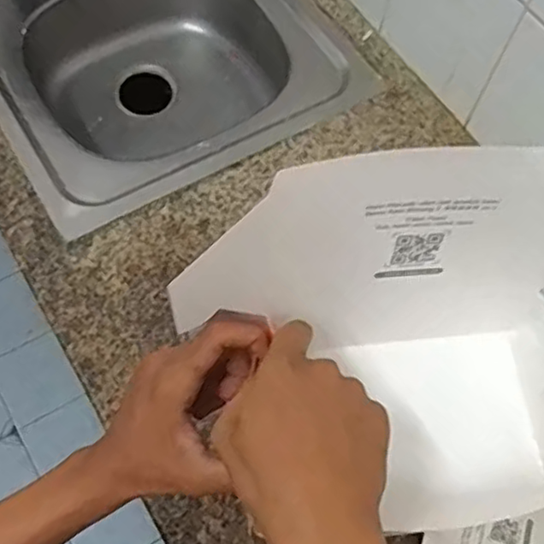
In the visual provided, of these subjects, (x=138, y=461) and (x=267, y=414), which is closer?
(x=267, y=414)

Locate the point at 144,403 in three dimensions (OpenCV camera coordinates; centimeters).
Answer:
(-8.2, 8.5, 40.2)

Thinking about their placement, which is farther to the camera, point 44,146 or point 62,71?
point 62,71

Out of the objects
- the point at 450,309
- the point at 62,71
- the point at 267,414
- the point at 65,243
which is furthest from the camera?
the point at 62,71

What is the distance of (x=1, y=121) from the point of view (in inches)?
34.17

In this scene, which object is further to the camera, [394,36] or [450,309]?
[394,36]

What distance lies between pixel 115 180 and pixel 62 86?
0.305 m

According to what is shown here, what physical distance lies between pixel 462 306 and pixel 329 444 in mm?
159

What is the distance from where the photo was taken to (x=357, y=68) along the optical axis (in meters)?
0.955

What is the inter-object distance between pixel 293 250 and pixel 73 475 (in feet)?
0.692

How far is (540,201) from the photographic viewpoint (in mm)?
346

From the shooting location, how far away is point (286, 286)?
1.260 ft

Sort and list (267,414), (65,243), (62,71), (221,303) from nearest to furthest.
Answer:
1. (267,414)
2. (221,303)
3. (65,243)
4. (62,71)

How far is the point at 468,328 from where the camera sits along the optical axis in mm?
449

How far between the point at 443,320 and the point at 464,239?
9.0 cm

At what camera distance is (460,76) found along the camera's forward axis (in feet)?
2.892

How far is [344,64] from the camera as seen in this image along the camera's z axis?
0.962 m

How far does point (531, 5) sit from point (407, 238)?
0.490 metres

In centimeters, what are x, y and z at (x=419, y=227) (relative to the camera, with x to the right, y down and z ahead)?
(8.1, -2.4, 36.0)

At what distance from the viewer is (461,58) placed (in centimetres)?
86.8

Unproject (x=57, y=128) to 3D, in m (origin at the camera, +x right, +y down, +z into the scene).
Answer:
(-0.298, -0.197, 0.902)

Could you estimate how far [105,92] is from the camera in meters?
1.069

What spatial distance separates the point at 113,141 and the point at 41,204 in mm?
280
